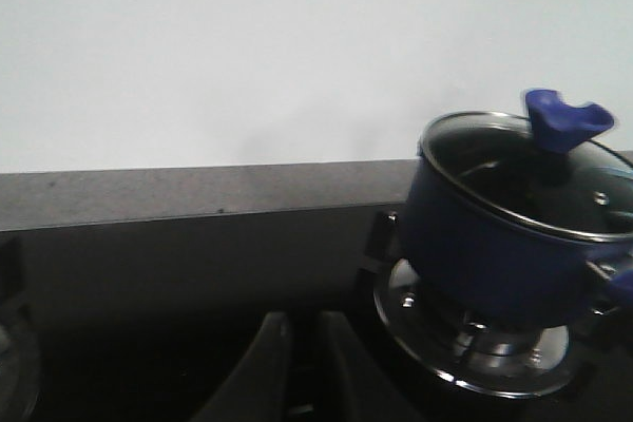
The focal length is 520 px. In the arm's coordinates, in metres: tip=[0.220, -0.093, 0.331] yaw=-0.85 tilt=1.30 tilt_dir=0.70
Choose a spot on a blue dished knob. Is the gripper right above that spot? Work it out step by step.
Blue dished knob: at (562, 126)
Spot straight below the gripper: below the picture
Offset right in the picture ≈ 0.172 m
Offset up in the picture ≈ 0.229 m
Picture right, in the arm's axes = (cos(yaw), sin(yaw)) = (cos(-0.85), sin(-0.85)) = (0.660, -0.751)
Picture up, in the arm's axes = (-sin(yaw), cos(yaw)) = (0.751, 0.660)
Move = offset right × picture right + offset up × picture up = 0.172 × (0.660, -0.751) + 0.229 × (0.751, 0.660) = (0.285, 0.022) m
Target = tip + move = (0.220, -0.093) + (0.285, 0.022) = (0.505, -0.071) m
Distance to move = √(0.285² + 0.022²) = 0.286 m
Lined up (within 0.02 m)? 0.286 ≥ 0.02, so no
